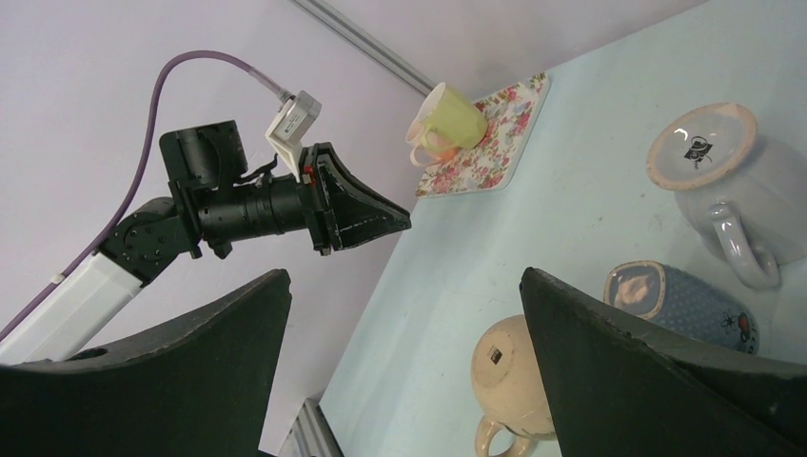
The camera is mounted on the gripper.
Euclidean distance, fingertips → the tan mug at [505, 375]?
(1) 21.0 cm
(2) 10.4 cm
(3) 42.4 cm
1
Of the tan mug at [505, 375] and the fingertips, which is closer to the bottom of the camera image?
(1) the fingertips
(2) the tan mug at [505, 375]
2
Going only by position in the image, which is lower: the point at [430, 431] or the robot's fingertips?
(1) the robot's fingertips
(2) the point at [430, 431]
2
